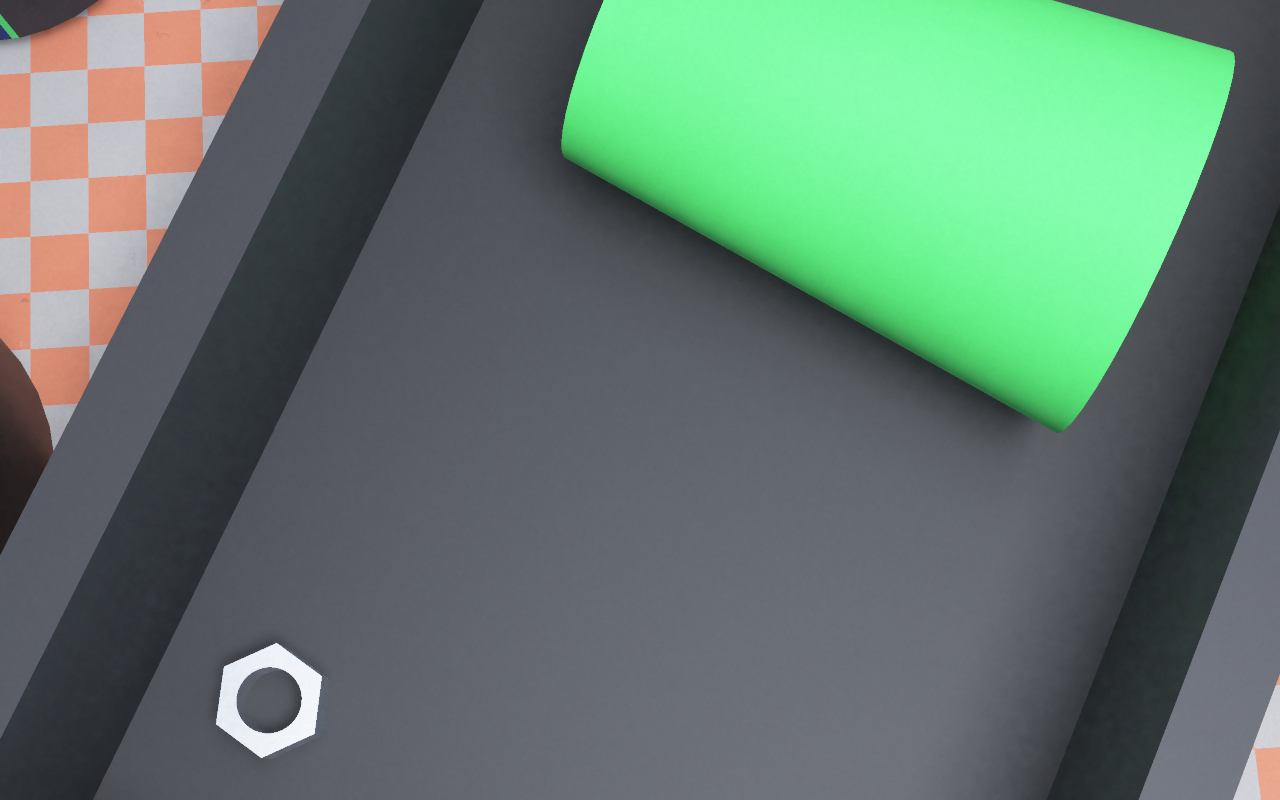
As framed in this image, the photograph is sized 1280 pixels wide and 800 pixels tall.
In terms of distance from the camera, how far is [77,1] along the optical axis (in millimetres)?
408

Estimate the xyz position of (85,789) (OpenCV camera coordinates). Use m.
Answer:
(-0.107, 0.075, 0.375)

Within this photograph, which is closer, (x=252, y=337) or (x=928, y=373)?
(x=252, y=337)

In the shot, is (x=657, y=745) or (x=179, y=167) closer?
(x=657, y=745)

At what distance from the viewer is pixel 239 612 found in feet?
1.280

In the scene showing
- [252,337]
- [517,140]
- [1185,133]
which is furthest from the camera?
[517,140]

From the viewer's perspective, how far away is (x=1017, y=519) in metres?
0.394

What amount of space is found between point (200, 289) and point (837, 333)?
13.7cm

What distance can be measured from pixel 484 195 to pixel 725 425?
70mm

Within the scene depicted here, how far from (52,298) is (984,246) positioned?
196 millimetres

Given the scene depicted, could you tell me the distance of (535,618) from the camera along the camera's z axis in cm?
39.0

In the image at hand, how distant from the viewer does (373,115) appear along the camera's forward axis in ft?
1.220

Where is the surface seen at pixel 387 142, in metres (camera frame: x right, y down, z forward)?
(-0.051, -0.052, 0.390)

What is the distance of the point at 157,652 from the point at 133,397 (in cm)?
7.7

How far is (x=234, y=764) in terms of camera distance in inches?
15.12

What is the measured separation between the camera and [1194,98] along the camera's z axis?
1.098ft

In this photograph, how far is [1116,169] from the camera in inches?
12.98
